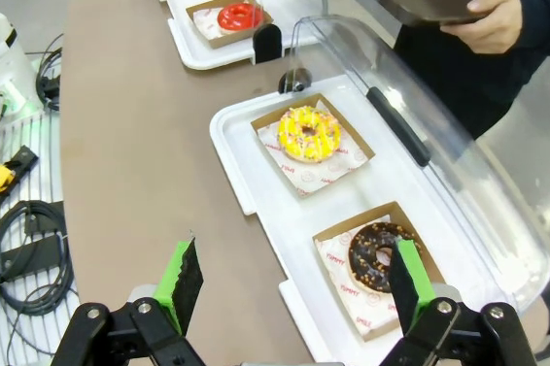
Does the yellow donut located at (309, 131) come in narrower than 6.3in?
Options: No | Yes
Yes

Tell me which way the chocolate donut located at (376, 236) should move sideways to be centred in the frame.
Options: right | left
left

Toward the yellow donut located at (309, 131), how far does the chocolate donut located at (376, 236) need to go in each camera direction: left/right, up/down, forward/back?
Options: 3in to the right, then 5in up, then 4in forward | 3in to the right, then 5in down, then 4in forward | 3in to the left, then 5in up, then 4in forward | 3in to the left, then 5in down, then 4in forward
3in to the left, then 5in up, then 4in forward

